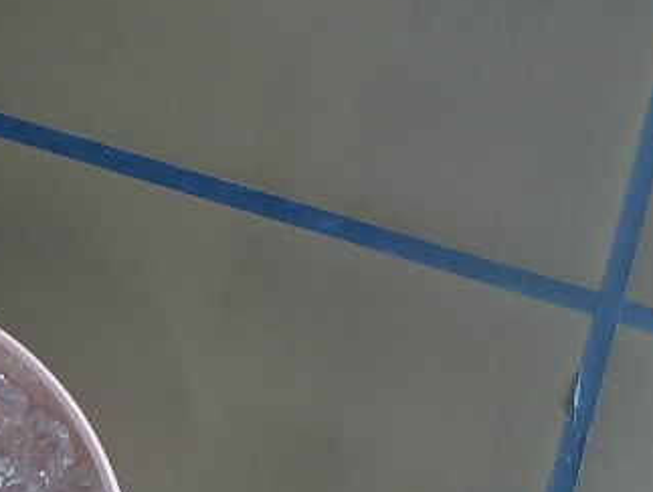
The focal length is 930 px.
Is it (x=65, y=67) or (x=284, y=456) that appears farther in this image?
(x=65, y=67)

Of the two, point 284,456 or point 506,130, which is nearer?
point 284,456

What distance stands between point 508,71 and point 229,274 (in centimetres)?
14.9

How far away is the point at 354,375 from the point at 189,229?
9.2 centimetres

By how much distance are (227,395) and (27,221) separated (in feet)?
0.369

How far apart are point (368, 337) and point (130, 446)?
0.106 m

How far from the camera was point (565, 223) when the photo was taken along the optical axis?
0.392 m

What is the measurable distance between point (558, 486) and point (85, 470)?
0.600 feet

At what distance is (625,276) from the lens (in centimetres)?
38.8

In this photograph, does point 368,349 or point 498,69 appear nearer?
point 368,349

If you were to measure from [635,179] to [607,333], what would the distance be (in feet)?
0.221

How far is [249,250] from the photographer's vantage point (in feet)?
1.285

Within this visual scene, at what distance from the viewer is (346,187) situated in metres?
0.397

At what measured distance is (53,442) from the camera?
0.338m

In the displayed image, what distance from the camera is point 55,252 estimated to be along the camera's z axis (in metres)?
0.392

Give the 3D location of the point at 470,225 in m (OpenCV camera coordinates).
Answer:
(0.060, -0.008, 0.393)

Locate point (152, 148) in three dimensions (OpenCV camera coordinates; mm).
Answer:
(-74, -42, 401)

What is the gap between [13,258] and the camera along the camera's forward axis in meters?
0.392

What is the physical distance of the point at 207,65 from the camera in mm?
409

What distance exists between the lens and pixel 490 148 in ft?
1.311

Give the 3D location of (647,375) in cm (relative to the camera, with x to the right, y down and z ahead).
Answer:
(13.1, 5.3, 37.9)
